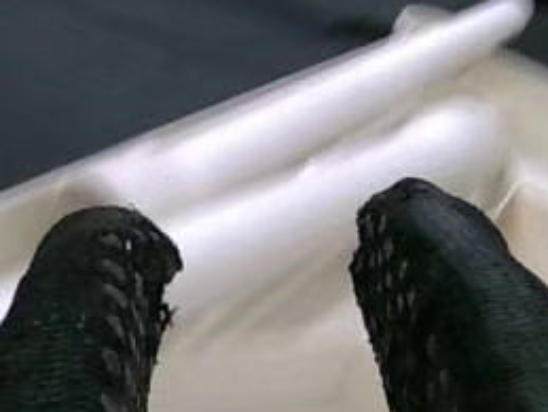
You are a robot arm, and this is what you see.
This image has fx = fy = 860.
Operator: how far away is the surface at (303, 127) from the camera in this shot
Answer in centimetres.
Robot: 33.4
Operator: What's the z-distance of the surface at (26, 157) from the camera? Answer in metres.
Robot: 0.361
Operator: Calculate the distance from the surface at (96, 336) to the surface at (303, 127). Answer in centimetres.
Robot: 26.7
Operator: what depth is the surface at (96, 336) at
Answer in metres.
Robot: 0.071
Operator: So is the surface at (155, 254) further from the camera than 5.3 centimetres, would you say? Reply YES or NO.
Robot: YES
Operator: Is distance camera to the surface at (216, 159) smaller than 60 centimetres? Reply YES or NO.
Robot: YES
